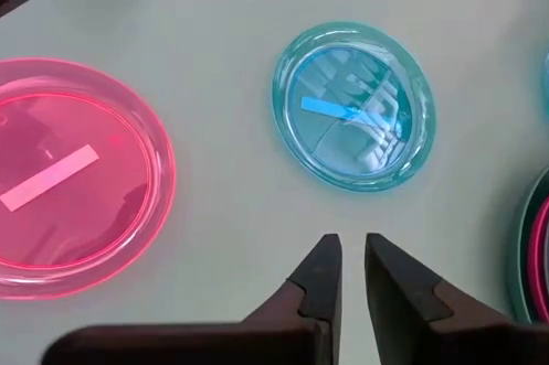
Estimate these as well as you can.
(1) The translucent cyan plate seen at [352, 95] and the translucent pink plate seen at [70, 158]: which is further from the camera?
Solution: the translucent cyan plate
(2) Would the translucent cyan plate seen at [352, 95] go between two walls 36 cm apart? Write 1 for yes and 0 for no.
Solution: 1
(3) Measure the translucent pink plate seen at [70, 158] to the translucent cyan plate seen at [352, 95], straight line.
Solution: 23.9 cm
